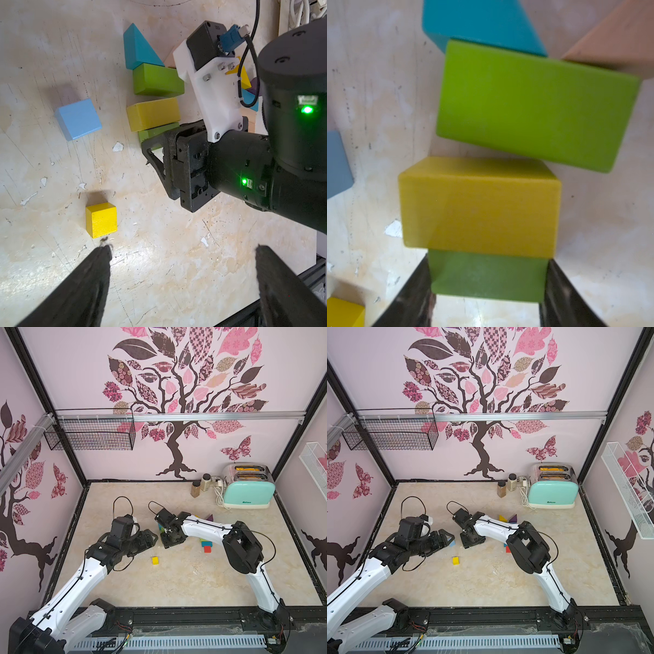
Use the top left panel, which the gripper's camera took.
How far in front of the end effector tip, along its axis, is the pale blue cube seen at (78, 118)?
About 0.118 metres.

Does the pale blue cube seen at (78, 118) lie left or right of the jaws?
Left.

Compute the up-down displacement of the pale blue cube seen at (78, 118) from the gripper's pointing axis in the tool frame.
Up by 0.023 metres.

